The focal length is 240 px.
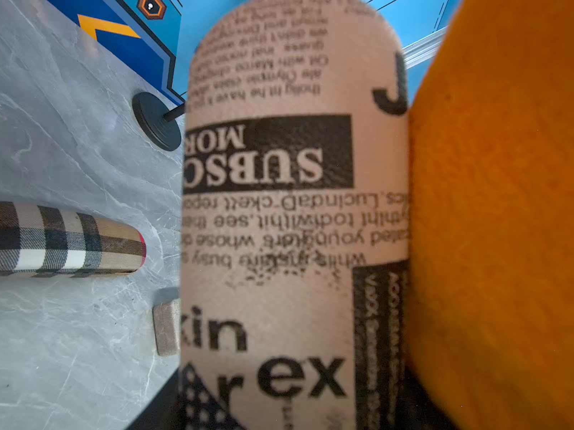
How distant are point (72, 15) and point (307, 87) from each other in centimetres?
56.3

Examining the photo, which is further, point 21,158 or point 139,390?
point 139,390

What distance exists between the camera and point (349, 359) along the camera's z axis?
5.9 centimetres

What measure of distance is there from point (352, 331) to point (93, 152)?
0.418 metres

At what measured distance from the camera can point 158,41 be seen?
0.483m

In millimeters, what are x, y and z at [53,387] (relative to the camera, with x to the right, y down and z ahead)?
(-207, 144, 222)

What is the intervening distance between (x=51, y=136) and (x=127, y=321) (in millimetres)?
230

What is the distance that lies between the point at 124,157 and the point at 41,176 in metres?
0.133

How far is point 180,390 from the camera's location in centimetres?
6.7

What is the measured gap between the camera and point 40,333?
22.7cm

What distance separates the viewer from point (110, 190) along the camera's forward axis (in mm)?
349

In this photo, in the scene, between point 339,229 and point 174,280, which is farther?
point 174,280

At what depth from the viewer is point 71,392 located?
0.233m

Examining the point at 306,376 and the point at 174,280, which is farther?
the point at 174,280

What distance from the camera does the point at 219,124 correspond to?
0.061 m

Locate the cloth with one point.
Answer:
(514, 223)

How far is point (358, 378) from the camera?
6.0cm

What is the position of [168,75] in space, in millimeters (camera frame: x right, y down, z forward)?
(-272, -301, 558)

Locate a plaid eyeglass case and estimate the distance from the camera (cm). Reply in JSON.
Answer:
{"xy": [50, 240], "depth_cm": 22.3}
